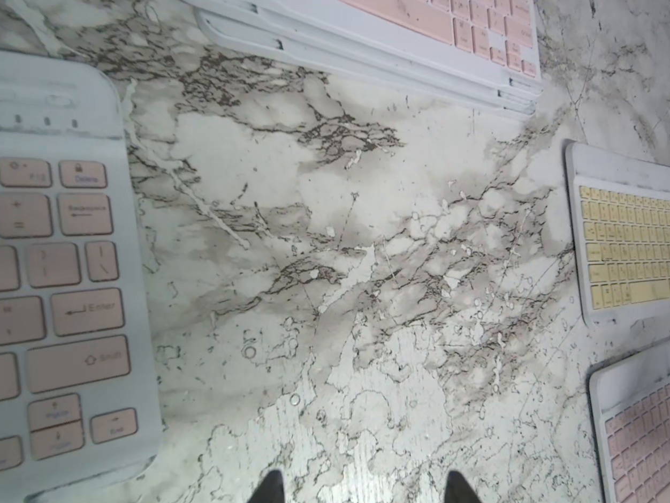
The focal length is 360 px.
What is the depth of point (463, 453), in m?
0.215
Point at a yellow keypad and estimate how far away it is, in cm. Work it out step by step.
Position in the image: (641, 244)
Edges: (636, 194), (646, 301)
Apparent span = √((646 - 636)² + (301 - 194)²) = 107 px
Real span ≈ 9.8 cm
Distance from the camera = focal length × real span / apparent span = 360 × 9.8 / 107 = 33.0 cm
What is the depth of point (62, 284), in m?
0.128
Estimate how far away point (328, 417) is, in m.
0.176
